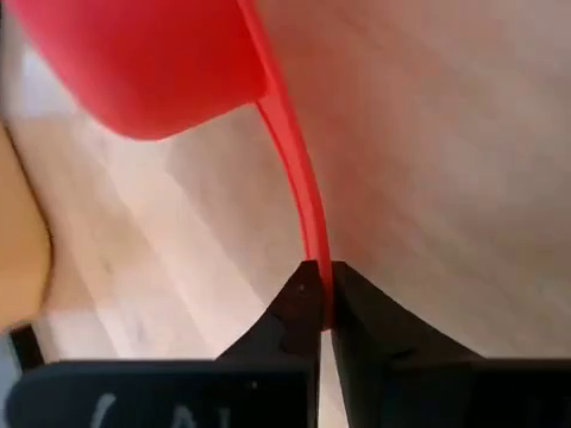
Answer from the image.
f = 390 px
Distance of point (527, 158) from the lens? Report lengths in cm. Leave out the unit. 8.5
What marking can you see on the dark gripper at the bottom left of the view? There are pale, letter-like marks on its dark surface, cut off by the edge of the view.
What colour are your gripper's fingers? Black
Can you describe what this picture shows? A close-up, blurry view of your dark gripper holding the thin handle of a red cup-like object above a pale, wood-like surface.
